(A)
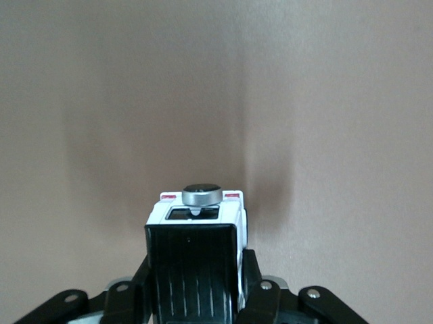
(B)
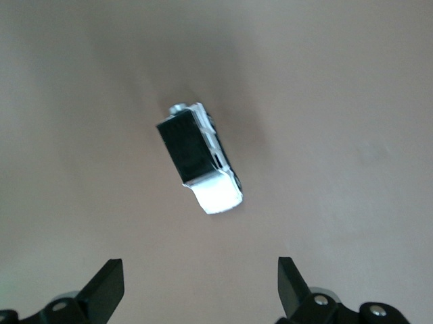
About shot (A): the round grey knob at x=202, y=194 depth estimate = 13 cm
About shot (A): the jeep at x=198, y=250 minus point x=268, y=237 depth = -5 cm
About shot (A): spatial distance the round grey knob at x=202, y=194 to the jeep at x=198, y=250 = 3 cm
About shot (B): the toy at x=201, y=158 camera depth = 27 cm
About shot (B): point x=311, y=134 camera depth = 29 cm
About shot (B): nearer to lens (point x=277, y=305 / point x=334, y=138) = Point x=334, y=138
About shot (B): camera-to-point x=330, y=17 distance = 27 cm
